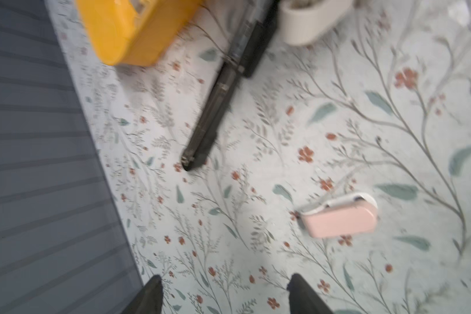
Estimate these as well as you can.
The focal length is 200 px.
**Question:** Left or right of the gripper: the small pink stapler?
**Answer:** Right

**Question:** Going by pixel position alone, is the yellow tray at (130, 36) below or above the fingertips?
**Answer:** Above

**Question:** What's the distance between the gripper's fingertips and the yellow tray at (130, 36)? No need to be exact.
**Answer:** 27 cm

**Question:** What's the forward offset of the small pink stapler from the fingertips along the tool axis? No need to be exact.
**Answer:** 7 cm

